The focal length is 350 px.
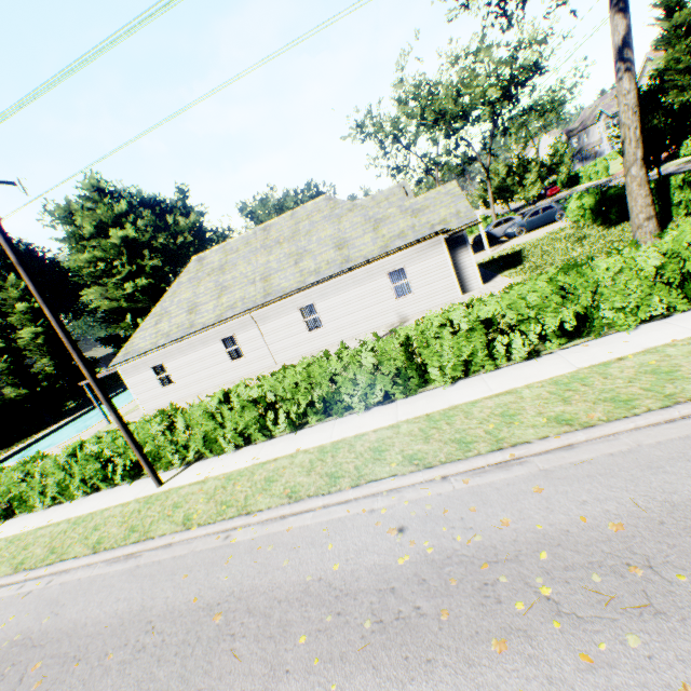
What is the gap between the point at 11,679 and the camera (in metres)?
5.60

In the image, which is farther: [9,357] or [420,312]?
[9,357]

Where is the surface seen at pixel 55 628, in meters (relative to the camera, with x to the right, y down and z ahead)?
(-5.30, 5.18, 6.32)

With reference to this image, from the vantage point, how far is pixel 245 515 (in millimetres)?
7074

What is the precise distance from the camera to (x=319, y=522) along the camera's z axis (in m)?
6.21

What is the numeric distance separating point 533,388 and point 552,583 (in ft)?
13.8

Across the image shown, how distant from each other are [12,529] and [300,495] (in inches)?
460

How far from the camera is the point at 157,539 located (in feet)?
24.8

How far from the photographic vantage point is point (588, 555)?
3.93 m

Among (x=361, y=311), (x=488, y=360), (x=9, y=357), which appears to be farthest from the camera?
(x=9, y=357)

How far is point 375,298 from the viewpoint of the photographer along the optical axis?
17.8m

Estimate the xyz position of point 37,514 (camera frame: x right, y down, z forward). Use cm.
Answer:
(-1071, 587, 1201)

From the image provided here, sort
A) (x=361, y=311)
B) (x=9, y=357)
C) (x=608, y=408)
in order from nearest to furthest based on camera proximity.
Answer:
(x=608, y=408) < (x=361, y=311) < (x=9, y=357)

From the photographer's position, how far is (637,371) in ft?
21.0

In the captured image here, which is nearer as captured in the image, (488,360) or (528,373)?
(528,373)

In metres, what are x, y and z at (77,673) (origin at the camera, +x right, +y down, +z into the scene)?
(-4.04, 4.94, 5.21)

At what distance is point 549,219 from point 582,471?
91.9ft

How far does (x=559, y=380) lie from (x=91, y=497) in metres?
14.3

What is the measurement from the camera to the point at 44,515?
457 inches

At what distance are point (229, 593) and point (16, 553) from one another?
872 centimetres

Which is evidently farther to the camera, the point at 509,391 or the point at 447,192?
the point at 447,192

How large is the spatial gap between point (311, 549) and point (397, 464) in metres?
2.12

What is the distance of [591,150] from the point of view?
70.0 metres
